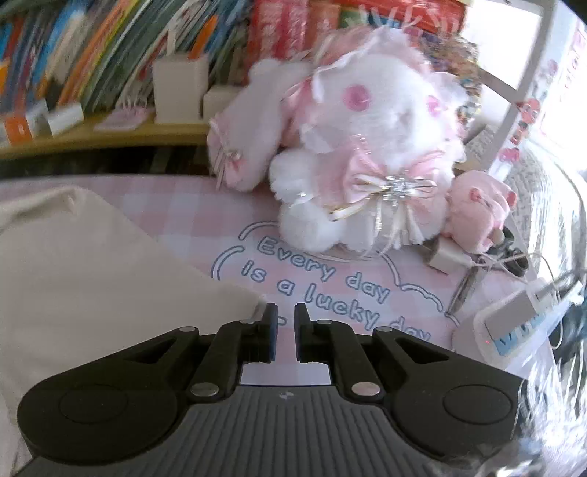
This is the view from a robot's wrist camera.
Q: What's the distance to the point at <307, 297> from the camera position?
a) 20.0 centimeters b) 11.4 centimeters
A: a
Q: Is the small pink toy at <477, 209> more distant from the camera than 9.7 centimeters?
a) Yes b) No
A: a
Q: Which one's nearer, the point at <178, 109> or the point at <312, 197>?
a) the point at <312, 197> b) the point at <178, 109>
A: a
Q: What's the range from the camera to the power strip at <505, 346>?
a) 28.8 centimeters b) 7.4 centimeters c) 14.6 centimeters d) 3.7 centimeters
A: c
Q: how far is it the small pink toy at <477, 209> to the power strip at <505, 346>
a) 11.7 centimeters b) 7.7 centimeters
A: a
Q: Tell me how far into the scene the point at <298, 111> sits, measured from the camera.
a) 44.7 centimeters b) 28.0 centimeters c) 71.3 centimeters d) 17.5 centimeters
A: d
